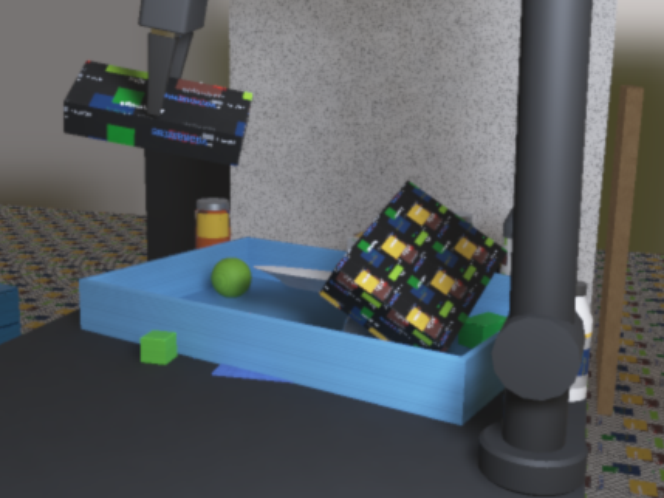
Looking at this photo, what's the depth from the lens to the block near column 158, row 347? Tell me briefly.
Somewhere near 106.8 cm.
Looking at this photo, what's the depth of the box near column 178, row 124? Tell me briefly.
Somewhere near 82.2 cm.
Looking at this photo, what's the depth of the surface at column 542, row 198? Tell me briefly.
Somewhere near 72.2 cm.
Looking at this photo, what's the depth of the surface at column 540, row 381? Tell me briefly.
Somewhere near 74.1 cm.
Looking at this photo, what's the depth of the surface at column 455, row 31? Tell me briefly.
Somewhere near 167.0 cm.
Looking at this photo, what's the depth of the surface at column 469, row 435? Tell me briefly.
Somewhere near 88.4 cm.
